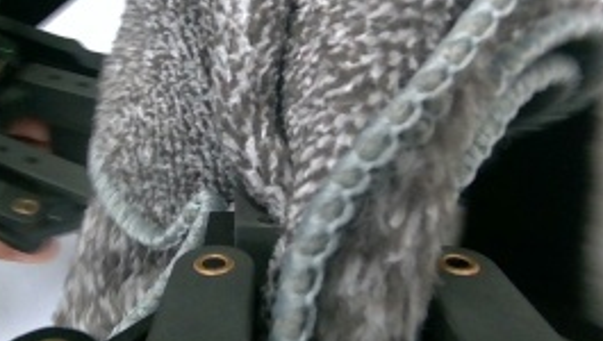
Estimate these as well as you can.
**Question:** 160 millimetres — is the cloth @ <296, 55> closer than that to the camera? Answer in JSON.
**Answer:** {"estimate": true}

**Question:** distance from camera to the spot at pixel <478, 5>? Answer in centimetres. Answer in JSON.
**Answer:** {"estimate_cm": 6.7}

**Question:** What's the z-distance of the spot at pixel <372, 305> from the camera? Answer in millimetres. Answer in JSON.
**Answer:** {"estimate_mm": 67}

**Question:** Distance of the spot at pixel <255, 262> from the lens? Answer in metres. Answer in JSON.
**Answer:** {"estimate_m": 0.083}

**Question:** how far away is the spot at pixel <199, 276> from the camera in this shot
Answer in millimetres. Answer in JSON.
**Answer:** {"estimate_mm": 71}

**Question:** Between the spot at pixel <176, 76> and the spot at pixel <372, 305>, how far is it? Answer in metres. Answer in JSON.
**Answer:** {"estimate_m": 0.059}

